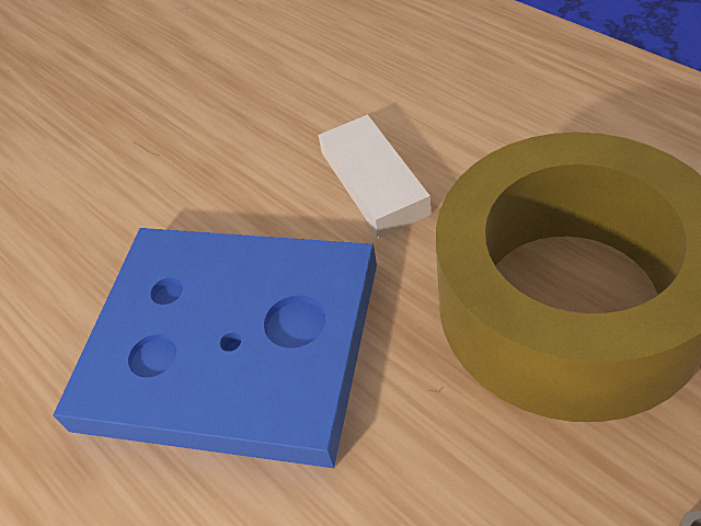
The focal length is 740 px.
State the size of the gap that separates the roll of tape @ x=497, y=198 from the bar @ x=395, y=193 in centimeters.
2.4
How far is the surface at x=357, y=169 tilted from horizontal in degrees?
0
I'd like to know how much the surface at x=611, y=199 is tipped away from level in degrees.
90
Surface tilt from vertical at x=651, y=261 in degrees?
0
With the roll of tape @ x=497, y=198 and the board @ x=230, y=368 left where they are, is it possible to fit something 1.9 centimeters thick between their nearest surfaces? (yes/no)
Yes.
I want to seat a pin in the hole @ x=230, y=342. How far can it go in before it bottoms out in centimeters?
0.7
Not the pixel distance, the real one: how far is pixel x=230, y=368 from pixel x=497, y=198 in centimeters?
13.3
